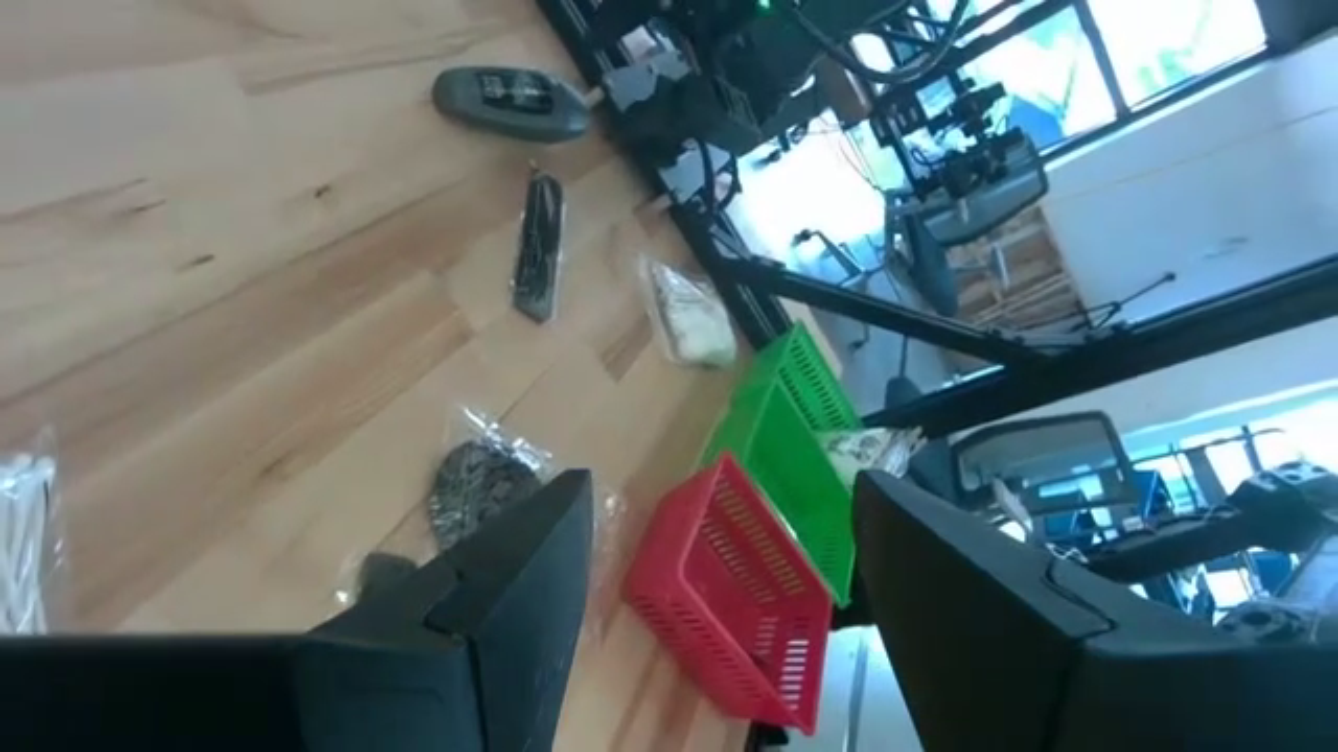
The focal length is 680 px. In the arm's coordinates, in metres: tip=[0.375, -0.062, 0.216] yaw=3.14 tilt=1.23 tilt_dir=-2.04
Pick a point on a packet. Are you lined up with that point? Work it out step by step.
Packet: pixel (481, 479)
Going straight down, the gripper lands at: (169, 696)
Error right in the picture ≈ 0.096 m
Error up in the picture ≈ 0.120 m
Picture right, in the arm's axes = (cos(yaw), sin(yaw)) = (cos(3.14), sin(3.14)) = (-1.000, 0.002)
Picture up, in the arm's axes = (-sin(yaw), cos(yaw)) = (-0.002, -1.000)
Move = error right * picture right + error up * picture up = 0.096 * (-1.000, 0.002) + 0.120 * (-0.002, -1.000) = (-0.096, -0.120) m
Goal = tip + move = (0.375, -0.062) + (-0.096, -0.120) = (0.279, -0.182) m
Length of the move = sqrt((-0.096)^2 + (-0.120)^2) = 0.154 m
Lined up (within 0.02 m)? 0.154 >= 0.02, so no
